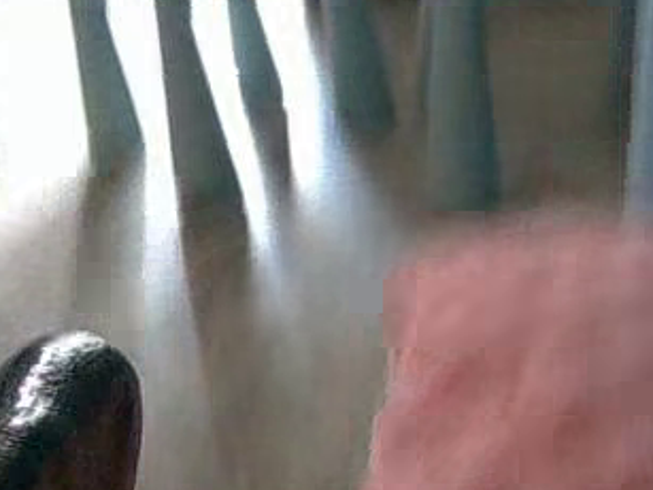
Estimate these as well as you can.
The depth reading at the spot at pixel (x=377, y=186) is 103.5 centimetres.
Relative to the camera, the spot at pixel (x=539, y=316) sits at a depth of 21.5 centimetres.
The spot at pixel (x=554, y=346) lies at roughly 20.6 centimetres from the camera.
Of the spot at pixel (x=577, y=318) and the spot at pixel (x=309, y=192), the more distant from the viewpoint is the spot at pixel (x=309, y=192).
